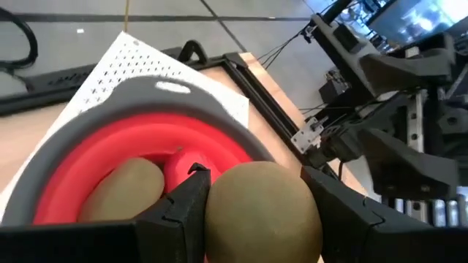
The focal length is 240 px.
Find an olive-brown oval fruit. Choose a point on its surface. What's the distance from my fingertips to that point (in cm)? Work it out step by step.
Where the fingertips would meet: pixel (257, 175), depth: about 11.0 cm
Olive-brown oval fruit: pixel (264, 223), depth: about 7.6 cm
Ahead = object depth - fingertip depth = 7.6 - 11.0 = -3.4 cm
Right of the fingertips: about -0.1 cm
Down from the fingertips: about 1.0 cm
Distance = sqrt(ahead^2 + right^2 + down^2) = sqrt((-3.4)^2 + (-0.1)^2 + 1.0^2) = 3.5 cm
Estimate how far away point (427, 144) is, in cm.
20.7
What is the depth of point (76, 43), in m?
1.444
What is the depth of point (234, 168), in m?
0.096
